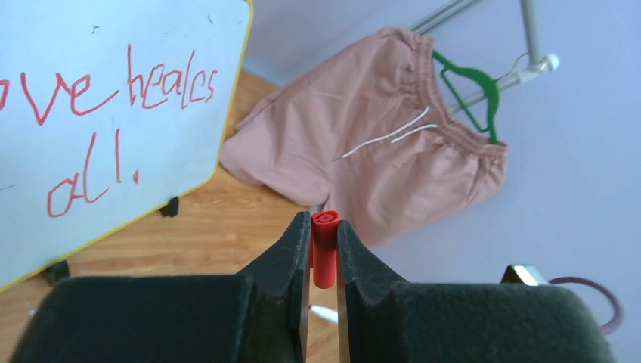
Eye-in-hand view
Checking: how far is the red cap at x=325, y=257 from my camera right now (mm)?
142 millimeters
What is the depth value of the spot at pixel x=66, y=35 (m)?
0.233 meters
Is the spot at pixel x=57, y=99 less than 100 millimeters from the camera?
nope
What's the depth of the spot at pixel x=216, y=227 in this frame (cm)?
53.6 centimeters
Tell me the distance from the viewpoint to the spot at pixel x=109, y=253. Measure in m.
0.389 meters
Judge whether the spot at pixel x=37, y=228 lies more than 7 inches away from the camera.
yep
